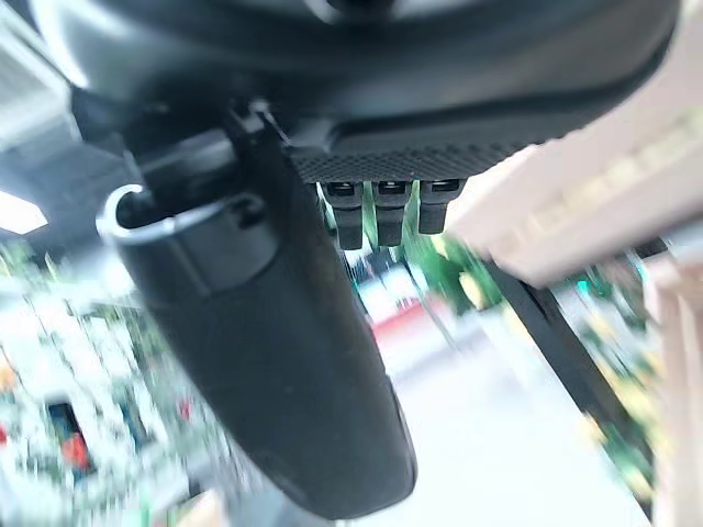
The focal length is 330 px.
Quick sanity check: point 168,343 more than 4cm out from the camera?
Yes
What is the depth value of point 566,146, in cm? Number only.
23.5
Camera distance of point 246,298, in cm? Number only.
5.8
